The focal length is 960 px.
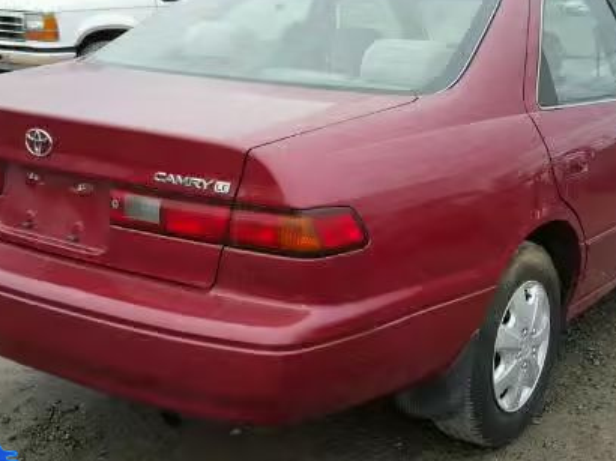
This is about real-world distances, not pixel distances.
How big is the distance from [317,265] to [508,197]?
81 centimetres

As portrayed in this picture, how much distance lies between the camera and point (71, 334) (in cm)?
254

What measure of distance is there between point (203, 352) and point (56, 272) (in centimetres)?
56

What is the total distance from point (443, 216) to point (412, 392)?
2.19 ft

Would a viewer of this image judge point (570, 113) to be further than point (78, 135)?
Yes

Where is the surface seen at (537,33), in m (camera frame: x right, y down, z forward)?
(0.80, -0.68, 3.29)

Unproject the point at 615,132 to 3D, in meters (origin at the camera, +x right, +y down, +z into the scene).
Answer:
(1.15, -0.37, 3.55)

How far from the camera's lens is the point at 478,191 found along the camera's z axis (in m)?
2.76

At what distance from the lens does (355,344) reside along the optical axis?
243 cm

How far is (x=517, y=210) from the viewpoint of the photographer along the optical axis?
293 cm

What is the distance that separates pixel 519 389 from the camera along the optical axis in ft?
10.6

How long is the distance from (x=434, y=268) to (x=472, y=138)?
447 millimetres

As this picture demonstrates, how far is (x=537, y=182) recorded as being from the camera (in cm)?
302

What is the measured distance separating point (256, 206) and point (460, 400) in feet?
3.40

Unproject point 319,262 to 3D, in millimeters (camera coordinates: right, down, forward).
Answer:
(28, 77, 2356)

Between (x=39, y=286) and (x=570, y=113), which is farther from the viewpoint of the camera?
(x=570, y=113)

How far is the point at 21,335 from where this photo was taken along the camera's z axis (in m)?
2.64

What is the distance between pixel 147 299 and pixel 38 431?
1.09m

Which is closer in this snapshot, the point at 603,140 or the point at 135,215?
the point at 135,215

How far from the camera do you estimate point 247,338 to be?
233cm

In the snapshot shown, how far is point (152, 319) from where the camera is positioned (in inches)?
95.5
